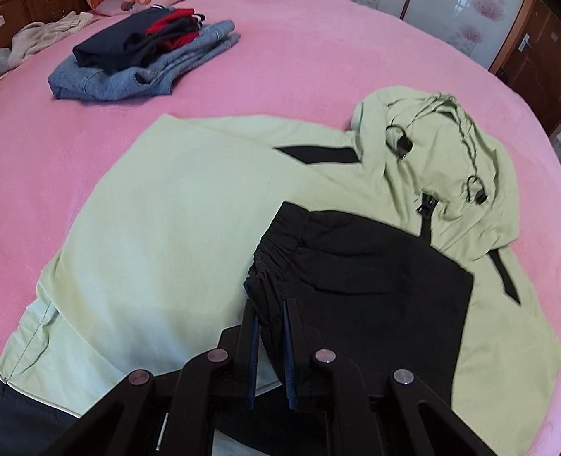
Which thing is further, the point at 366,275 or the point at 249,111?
the point at 249,111

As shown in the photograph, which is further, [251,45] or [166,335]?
[251,45]

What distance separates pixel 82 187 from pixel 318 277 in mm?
279

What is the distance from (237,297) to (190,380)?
0.109 m

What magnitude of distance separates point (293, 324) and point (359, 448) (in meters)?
0.055

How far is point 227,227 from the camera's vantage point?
0.631 ft

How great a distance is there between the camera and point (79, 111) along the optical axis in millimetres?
293

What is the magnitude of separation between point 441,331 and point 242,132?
0.262 m

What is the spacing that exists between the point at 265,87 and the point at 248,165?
19.3 centimetres

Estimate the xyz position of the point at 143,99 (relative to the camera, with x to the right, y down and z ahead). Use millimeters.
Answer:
(-202, -197, 307)

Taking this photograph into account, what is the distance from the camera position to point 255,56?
0.379 m

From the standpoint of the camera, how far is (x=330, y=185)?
225 mm

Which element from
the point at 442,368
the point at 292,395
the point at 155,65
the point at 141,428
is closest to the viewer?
the point at 141,428

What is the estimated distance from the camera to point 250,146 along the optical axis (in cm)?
23.5

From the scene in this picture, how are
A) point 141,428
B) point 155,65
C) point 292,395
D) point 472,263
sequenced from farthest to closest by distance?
1. point 155,65
2. point 472,263
3. point 292,395
4. point 141,428

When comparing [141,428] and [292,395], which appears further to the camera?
[292,395]

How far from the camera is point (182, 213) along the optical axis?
0.635ft

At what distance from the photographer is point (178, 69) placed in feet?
1.024

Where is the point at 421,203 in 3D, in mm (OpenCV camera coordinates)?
(150, -27, 240)

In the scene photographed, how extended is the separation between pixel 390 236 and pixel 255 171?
12.5cm

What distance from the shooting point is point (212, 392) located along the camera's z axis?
0.194 feet

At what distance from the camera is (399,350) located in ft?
0.438

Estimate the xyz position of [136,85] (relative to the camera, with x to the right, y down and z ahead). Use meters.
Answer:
(-0.199, -0.206, 0.277)
